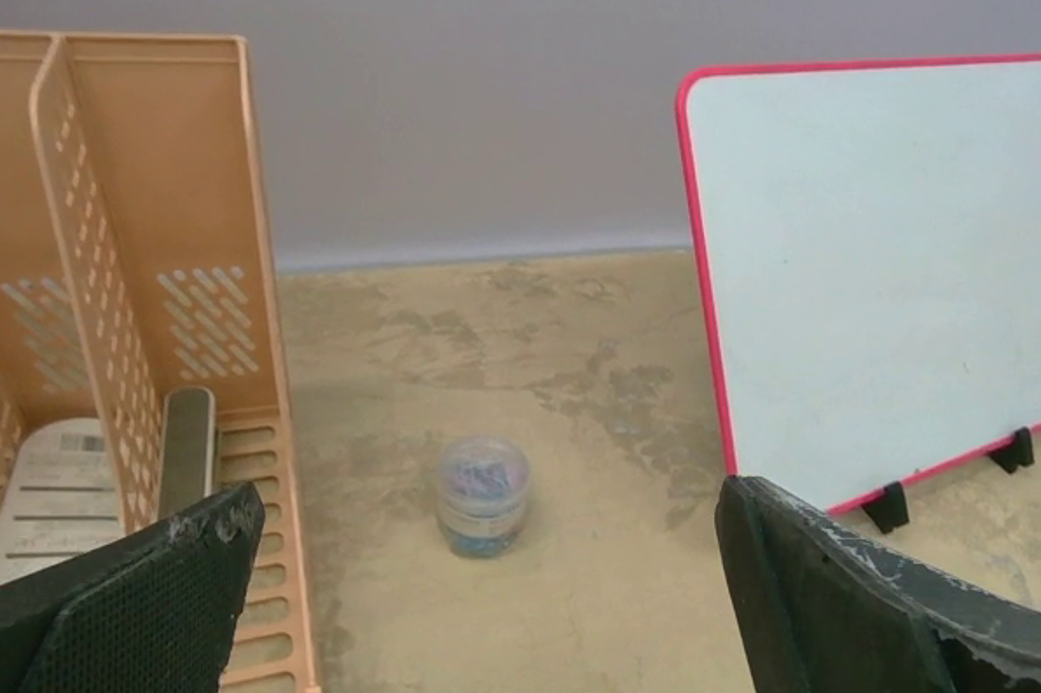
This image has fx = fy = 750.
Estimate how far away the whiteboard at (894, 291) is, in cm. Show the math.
Actual span ≈ 29.3 cm
Opposite edges: (876, 63), (909, 480)
Apparent span = √((909 - 876)² + (480 - 63)²) = 418 px
Distance = focal length × actual span / apparent span = 750 × 29.3 / 418 = 52.6 cm
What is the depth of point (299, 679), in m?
0.401
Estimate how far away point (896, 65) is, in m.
0.516
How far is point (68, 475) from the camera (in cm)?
44.6
